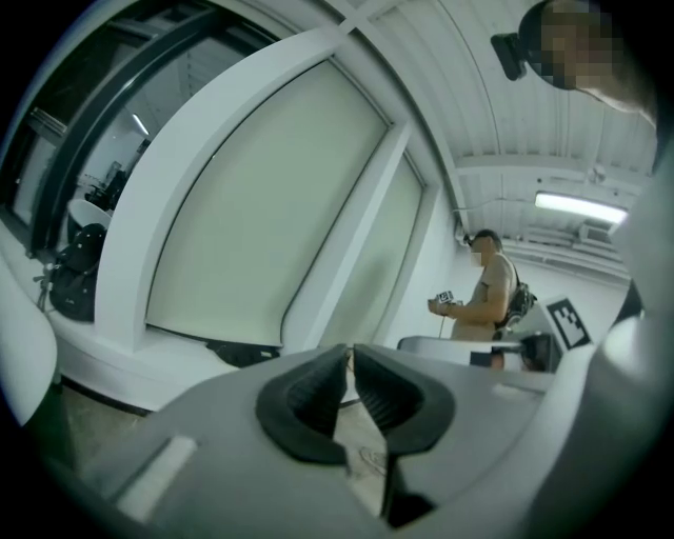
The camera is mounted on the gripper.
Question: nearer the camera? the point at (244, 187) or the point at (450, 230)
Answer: The point at (244, 187).

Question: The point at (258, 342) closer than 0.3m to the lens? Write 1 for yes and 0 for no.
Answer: 0

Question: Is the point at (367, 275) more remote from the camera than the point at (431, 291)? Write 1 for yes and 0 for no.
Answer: 0

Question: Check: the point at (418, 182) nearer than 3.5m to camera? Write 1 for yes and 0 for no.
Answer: 1

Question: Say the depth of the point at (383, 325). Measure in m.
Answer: 1.29m.

